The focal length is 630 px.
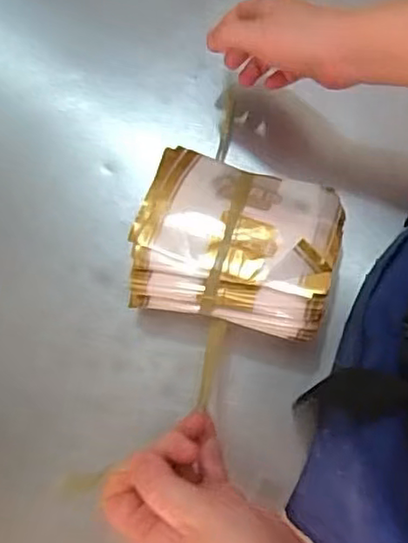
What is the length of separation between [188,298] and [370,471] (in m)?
0.184

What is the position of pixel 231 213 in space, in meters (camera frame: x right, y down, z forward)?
(0.022, -0.046, 0.498)

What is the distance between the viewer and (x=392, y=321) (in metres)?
0.401

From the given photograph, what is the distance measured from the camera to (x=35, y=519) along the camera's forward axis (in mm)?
560

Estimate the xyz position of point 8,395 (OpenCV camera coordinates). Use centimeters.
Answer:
(-17.2, 10.9, 57.2)

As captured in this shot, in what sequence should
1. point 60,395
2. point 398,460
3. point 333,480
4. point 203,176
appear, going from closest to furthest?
point 398,460 < point 333,480 < point 203,176 < point 60,395

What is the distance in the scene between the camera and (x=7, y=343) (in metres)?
0.577

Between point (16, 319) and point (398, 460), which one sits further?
point (16, 319)

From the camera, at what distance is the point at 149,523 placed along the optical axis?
13.99 inches

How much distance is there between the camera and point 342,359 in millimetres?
450

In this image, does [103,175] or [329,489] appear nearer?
[329,489]

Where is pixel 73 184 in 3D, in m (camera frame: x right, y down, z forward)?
(-0.120, -0.080, 0.587)

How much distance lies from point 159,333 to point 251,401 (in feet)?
0.325

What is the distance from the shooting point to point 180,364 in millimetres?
558

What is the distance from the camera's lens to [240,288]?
1.585ft

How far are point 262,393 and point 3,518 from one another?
0.245 m

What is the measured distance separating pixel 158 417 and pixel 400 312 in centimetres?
25.3

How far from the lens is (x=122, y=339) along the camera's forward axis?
0.566 meters

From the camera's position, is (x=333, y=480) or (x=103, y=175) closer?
(x=333, y=480)

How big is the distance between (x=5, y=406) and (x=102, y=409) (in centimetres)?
8.5

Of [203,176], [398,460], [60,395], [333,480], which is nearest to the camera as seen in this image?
[398,460]

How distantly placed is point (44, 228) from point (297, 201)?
0.760ft

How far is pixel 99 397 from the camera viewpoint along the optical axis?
56.6 cm
